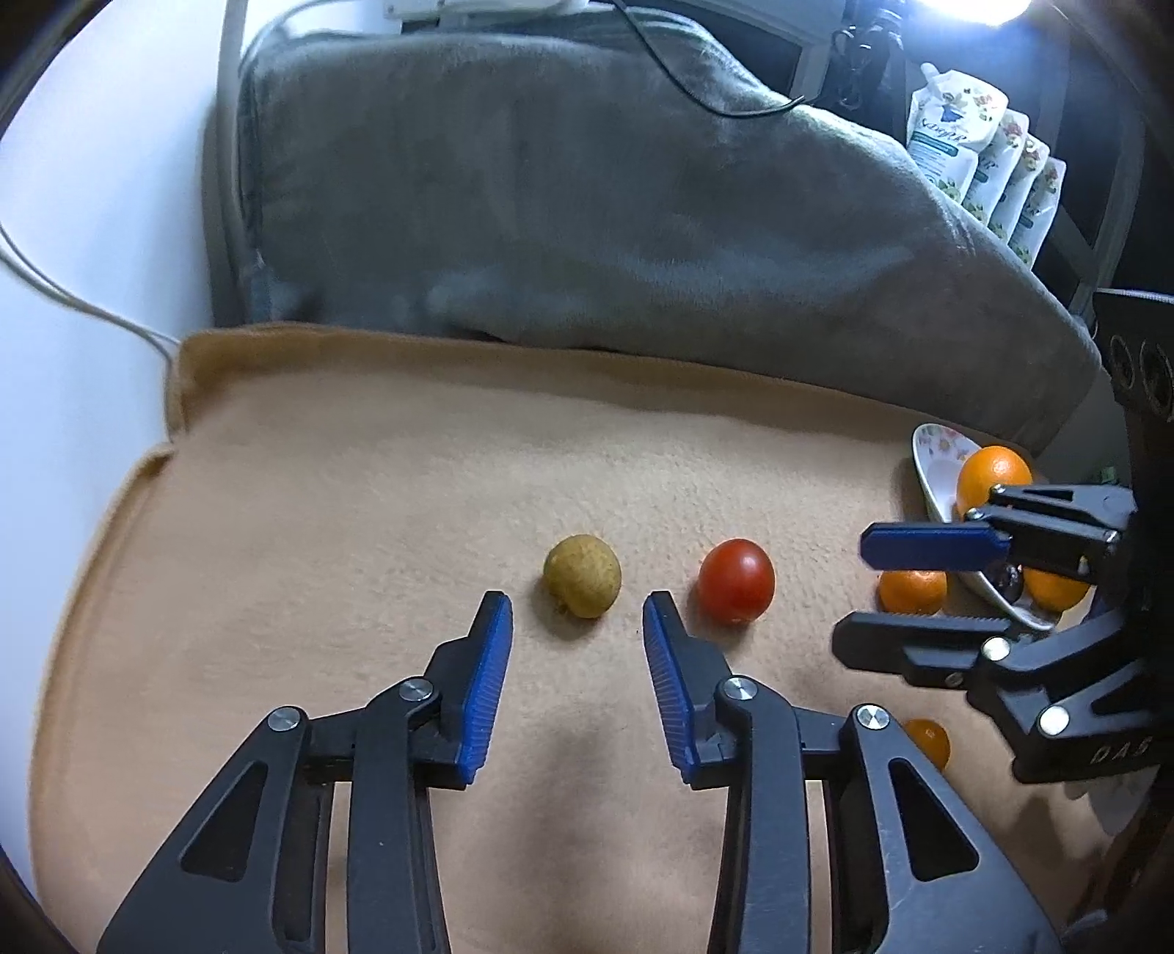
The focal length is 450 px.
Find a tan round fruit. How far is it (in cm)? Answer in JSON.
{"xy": [580, 571], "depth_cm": 14.9}
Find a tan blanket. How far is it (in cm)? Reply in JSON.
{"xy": [340, 498], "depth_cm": 17.0}
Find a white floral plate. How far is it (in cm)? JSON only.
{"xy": [939, 448], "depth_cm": 25.8}
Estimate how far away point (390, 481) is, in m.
0.182
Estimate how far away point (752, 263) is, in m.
0.202
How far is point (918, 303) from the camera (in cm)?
21.4
